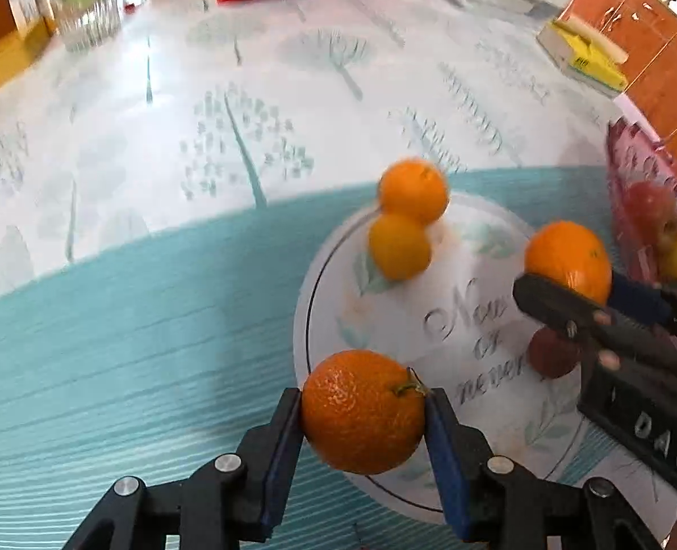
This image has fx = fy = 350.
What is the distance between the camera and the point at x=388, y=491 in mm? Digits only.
145

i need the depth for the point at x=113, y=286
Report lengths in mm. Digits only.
167

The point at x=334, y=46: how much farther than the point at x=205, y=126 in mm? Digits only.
65

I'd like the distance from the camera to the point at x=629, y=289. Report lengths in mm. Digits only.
123

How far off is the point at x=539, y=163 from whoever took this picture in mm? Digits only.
262

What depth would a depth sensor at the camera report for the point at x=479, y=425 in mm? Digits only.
164

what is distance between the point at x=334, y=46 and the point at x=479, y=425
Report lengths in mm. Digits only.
337

